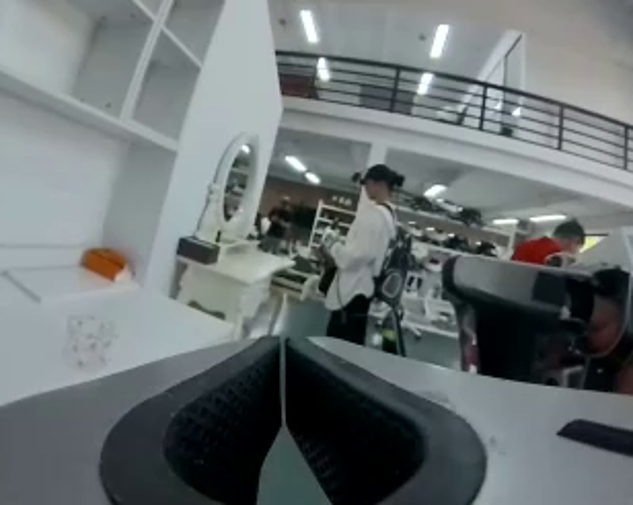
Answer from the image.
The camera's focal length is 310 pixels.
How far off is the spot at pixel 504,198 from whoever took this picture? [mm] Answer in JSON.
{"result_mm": 4595}

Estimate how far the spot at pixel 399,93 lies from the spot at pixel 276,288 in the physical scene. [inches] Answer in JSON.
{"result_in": 143.5}

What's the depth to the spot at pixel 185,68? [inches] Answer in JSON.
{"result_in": 36.2}

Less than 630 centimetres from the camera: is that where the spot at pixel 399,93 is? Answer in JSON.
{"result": true}

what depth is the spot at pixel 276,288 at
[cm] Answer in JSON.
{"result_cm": 212.7}

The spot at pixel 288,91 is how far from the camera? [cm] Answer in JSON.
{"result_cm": 417.0}

